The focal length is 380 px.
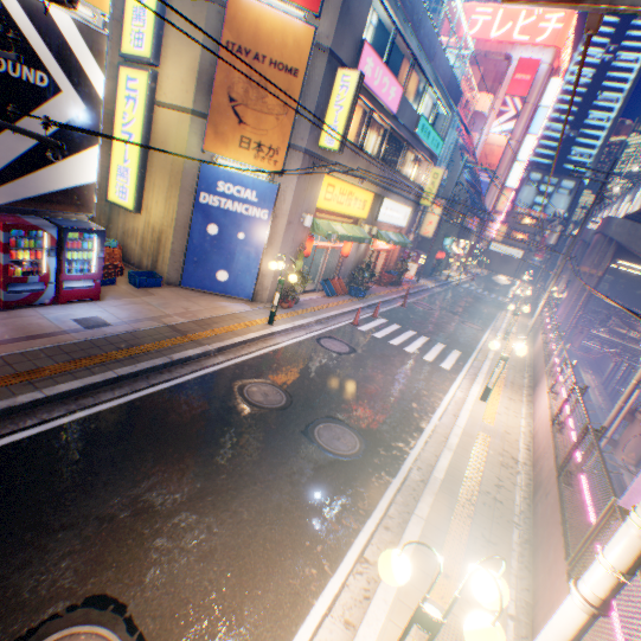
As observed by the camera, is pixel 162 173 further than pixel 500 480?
Yes

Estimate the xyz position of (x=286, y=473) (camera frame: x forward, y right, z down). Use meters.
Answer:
(6.85, -0.64, 2.82)

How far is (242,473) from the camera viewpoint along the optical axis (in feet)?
21.5

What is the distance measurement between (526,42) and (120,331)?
62507 millimetres

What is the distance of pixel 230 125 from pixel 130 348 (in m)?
7.89

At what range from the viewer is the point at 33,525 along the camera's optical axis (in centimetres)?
466

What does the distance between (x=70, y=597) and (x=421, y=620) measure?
378 centimetres

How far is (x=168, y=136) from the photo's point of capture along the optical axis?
1275cm

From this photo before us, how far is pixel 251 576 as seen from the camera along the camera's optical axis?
16.0 feet

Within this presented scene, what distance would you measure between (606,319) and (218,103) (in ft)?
126

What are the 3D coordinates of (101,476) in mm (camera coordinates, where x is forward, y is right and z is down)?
(5630, -3338, 2387)

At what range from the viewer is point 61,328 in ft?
29.1

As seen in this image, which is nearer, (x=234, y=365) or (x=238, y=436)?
(x=238, y=436)

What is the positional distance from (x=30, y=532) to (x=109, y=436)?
6.46 feet

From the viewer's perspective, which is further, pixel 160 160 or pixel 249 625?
pixel 160 160

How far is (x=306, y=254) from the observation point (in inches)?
636

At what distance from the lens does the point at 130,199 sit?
13.6 m

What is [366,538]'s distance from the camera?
6.00 meters

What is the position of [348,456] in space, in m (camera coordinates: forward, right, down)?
(7.85, 0.59, 2.87)

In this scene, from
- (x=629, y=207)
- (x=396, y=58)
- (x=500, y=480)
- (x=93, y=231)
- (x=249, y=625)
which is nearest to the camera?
(x=249, y=625)

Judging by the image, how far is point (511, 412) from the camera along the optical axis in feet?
39.4

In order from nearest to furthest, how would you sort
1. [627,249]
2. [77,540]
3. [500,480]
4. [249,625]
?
[249,625] < [77,540] < [500,480] < [627,249]

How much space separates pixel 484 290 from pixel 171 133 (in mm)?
38186
